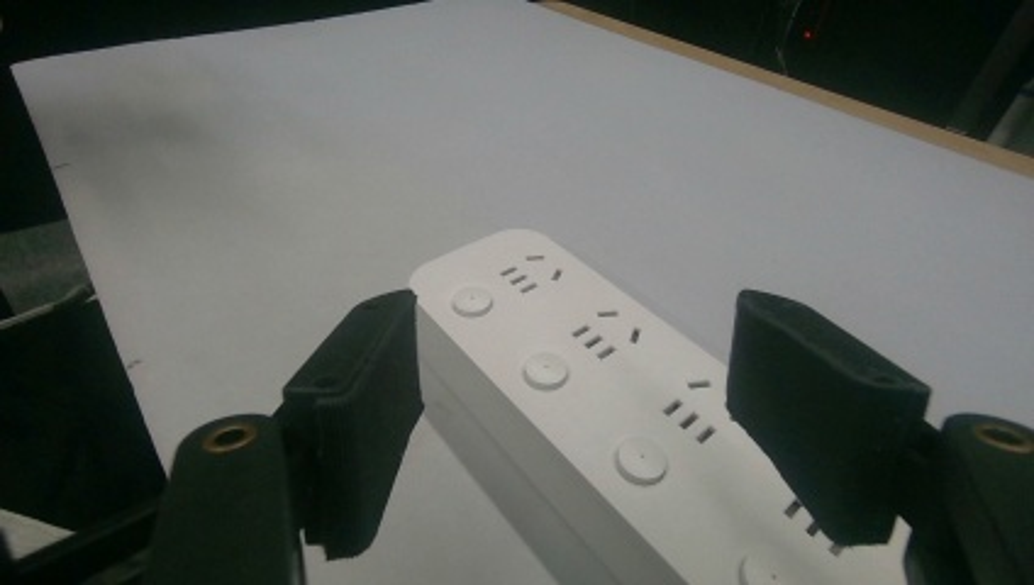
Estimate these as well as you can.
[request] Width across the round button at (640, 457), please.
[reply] 1.5 centimeters
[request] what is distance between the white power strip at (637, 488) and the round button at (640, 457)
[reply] 0.9 centimeters
